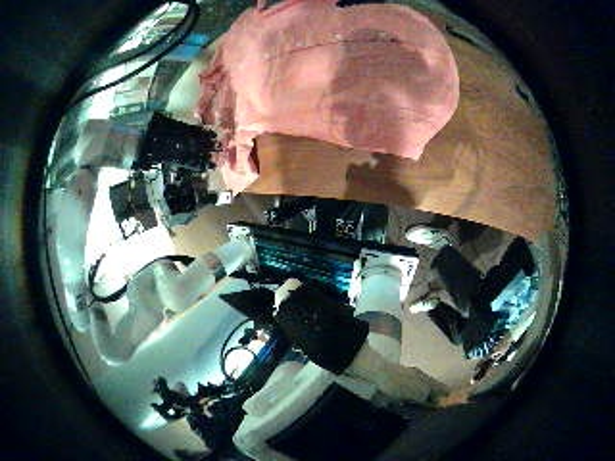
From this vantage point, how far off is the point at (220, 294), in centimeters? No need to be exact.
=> ~42cm
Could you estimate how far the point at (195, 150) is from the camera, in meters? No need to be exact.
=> ~0.16m
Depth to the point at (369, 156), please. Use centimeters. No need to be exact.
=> ~20cm
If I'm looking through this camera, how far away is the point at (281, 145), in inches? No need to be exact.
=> ~10in
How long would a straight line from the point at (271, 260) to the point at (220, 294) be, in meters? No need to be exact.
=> ~0.22m
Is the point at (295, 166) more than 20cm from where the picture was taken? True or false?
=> true
